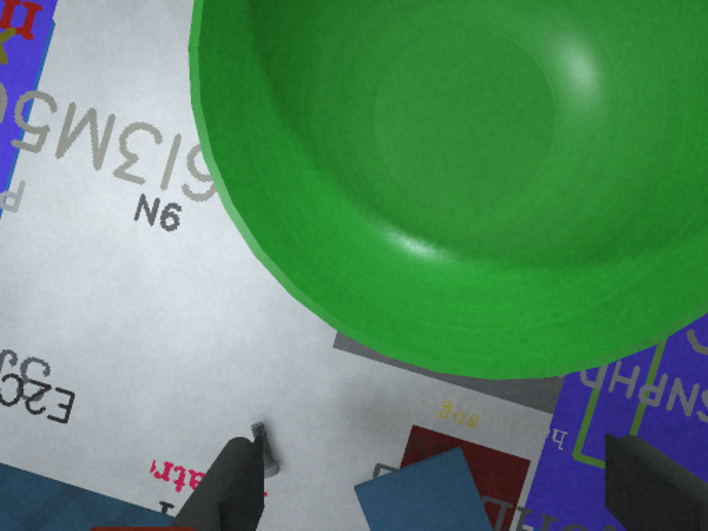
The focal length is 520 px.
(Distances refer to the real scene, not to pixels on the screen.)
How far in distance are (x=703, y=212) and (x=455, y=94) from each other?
105 millimetres

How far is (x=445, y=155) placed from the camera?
225mm

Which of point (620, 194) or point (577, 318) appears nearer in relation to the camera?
point (577, 318)

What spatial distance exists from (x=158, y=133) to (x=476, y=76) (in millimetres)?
142

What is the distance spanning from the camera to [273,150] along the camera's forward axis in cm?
19.6

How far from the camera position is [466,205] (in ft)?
0.74

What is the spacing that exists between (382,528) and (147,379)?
0.12 metres

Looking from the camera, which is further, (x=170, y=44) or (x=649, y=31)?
(x=170, y=44)

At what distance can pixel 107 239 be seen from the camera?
23.3 cm

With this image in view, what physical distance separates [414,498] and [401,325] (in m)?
0.10

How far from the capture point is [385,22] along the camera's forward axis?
221 millimetres

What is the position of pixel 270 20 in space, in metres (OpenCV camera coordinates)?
(-0.031, -0.091, 0.191)

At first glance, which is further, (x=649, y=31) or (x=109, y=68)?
(x=109, y=68)

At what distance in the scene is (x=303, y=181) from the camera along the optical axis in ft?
0.67

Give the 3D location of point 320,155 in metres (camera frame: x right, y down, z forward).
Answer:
(-0.014, -0.045, 0.214)

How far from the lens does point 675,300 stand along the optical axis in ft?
0.54

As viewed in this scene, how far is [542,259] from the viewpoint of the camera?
211mm
